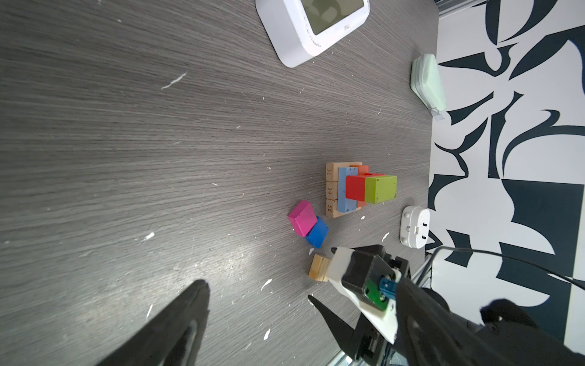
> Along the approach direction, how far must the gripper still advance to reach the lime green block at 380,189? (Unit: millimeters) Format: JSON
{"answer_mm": 158}
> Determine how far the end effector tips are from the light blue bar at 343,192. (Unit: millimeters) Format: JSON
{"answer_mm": 207}
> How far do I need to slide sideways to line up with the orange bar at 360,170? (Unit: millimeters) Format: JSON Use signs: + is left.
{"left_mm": -96}
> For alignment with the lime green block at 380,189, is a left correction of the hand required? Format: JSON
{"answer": false}
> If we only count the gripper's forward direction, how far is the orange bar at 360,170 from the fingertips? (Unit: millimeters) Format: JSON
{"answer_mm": 215}
